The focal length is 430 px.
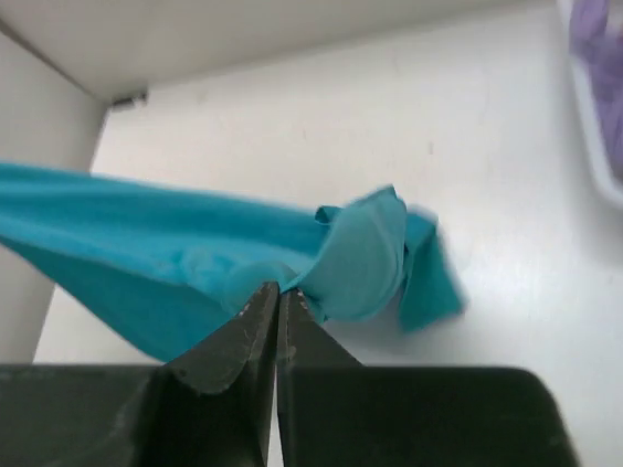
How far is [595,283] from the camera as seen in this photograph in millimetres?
459

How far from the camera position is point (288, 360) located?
83 mm

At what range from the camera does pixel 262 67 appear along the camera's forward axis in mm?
772

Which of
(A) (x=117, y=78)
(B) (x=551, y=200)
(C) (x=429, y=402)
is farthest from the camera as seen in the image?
(A) (x=117, y=78)

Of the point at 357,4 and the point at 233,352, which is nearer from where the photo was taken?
the point at 233,352

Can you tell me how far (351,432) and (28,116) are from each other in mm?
1019

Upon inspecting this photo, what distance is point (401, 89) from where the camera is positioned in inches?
25.12

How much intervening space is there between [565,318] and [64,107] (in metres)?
0.988

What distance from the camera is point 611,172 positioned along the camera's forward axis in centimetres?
41.7

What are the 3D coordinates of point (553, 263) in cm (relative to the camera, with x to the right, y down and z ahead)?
(26.8, 3.3, 48.2)

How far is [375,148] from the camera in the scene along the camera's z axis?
0.624 metres

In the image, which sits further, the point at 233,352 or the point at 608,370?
the point at 608,370

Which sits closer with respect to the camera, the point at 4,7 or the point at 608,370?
the point at 608,370

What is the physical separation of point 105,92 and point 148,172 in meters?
0.273

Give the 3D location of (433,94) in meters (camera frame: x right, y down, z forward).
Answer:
(0.170, -0.194, 0.614)

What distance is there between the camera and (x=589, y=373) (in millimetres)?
435

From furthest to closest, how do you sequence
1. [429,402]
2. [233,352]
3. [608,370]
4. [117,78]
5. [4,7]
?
[117,78] > [4,7] > [608,370] > [233,352] > [429,402]

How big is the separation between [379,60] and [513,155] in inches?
10.15

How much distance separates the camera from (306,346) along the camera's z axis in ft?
0.298

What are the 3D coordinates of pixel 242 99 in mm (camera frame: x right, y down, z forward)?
(-122, -235, 767)

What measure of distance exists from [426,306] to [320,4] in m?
0.476

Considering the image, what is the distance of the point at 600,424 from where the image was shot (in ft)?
1.370

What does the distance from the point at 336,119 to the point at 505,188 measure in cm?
26.8
